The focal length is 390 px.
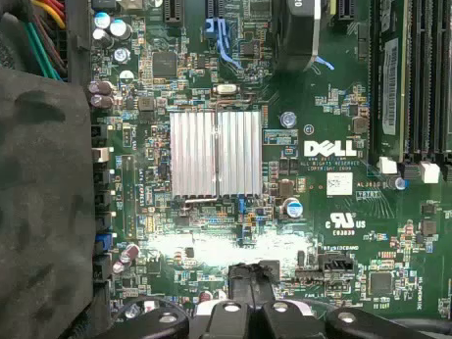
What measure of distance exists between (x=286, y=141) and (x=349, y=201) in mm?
57

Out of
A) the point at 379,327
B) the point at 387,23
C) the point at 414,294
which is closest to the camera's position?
the point at 379,327

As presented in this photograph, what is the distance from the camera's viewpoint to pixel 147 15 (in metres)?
0.250

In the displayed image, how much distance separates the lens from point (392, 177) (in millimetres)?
247

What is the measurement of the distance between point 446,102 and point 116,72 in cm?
20.8

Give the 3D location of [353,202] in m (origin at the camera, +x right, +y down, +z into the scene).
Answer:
(0.083, 0.021, 0.251)

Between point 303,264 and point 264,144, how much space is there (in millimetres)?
83

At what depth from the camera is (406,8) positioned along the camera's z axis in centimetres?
22.0

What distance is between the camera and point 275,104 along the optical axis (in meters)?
0.250

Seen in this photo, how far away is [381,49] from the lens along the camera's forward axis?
0.242 meters

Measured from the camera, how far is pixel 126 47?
25.2 centimetres

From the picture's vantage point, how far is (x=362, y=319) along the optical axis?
102mm

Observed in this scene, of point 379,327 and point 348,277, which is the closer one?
point 379,327

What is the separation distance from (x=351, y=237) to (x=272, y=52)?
5.19 inches

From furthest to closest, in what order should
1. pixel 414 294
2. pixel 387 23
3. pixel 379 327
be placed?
pixel 414 294, pixel 387 23, pixel 379 327

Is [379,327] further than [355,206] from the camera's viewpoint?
No

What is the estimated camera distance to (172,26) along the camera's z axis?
9.83 inches

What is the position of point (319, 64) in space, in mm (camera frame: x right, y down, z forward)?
(61, -69, 248)

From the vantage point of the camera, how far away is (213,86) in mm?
251

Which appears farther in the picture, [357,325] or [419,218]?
[419,218]

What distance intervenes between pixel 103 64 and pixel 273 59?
112mm

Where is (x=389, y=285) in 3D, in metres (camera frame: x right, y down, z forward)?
(0.109, 0.077, 0.255)

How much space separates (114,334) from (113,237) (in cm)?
17.0
